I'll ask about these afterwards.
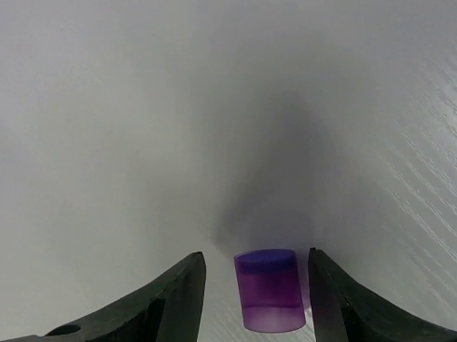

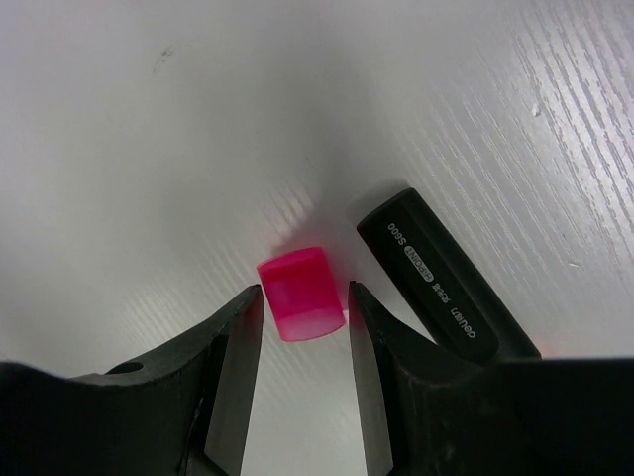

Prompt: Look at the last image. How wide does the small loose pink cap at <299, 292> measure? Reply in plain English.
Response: Side to side, the width of the small loose pink cap at <299, 292> is about 25mm.

